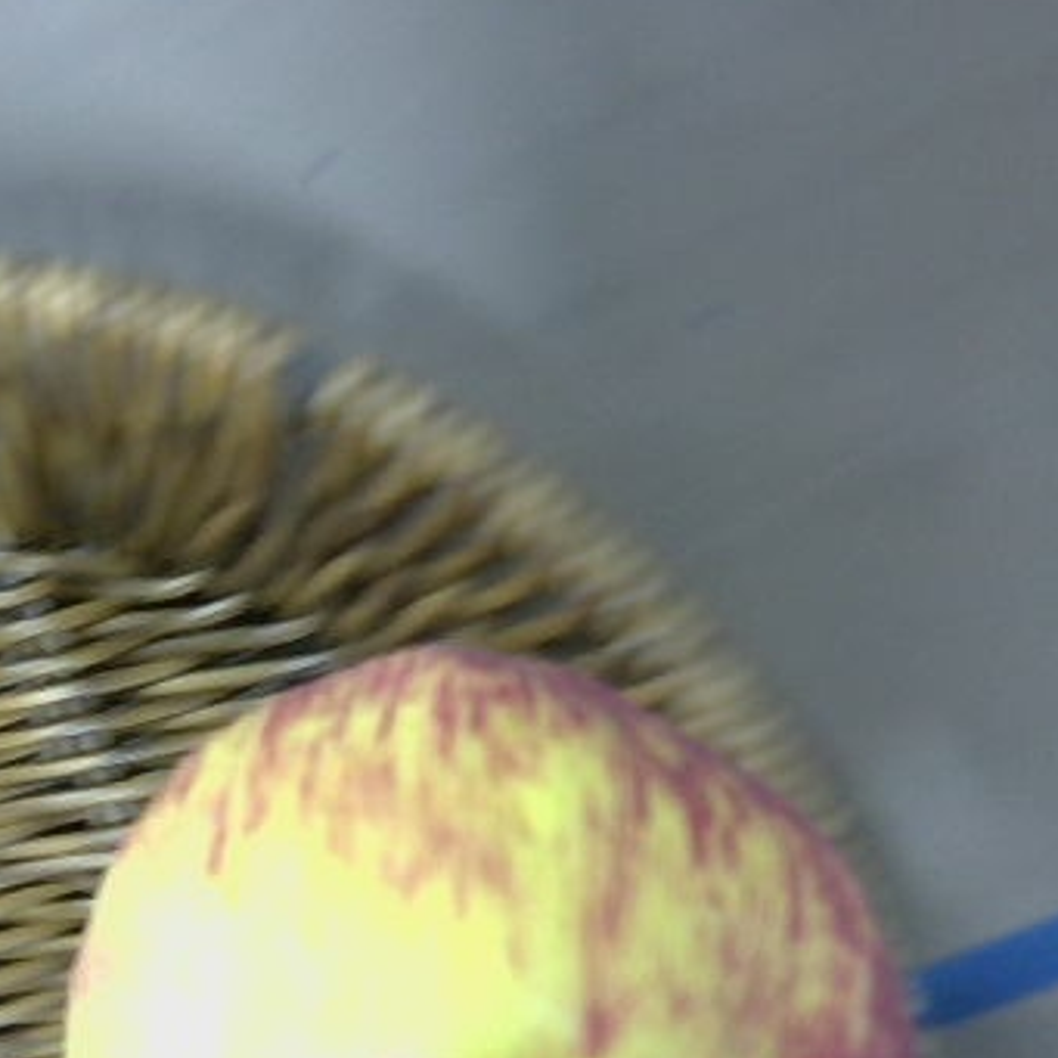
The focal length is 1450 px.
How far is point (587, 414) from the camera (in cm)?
19.3
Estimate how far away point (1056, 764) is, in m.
0.200
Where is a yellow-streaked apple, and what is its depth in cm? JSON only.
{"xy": [491, 1000], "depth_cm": 10.1}
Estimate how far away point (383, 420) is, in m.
0.176
